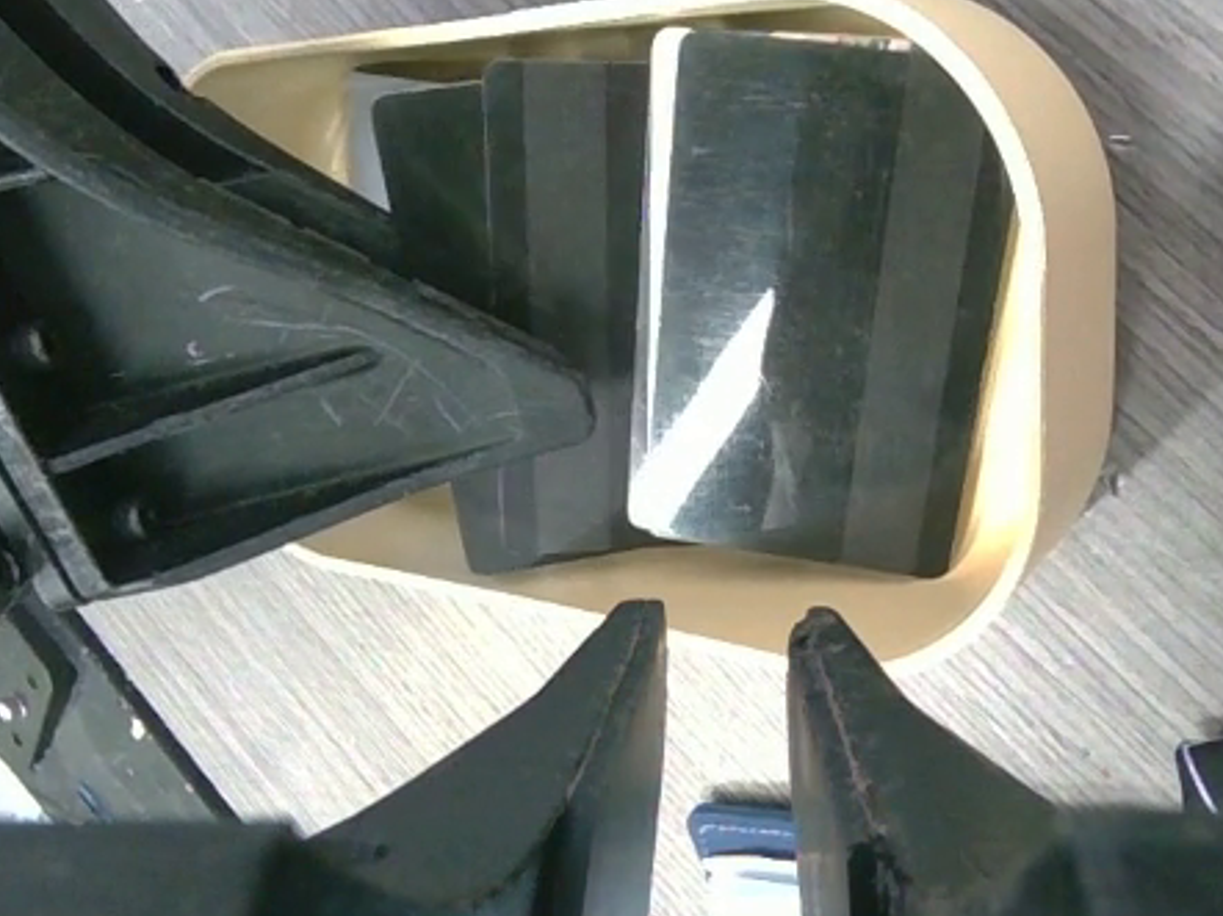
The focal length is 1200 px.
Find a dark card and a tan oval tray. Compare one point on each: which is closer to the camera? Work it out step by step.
Dark card: at (828, 247), depth ~ 18.1 cm
Tan oval tray: at (737, 596), depth ~ 20.7 cm
Depths: 18.1 < 20.7
Closer to the camera: dark card
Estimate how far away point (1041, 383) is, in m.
0.151
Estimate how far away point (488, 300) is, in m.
0.192
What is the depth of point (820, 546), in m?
0.206
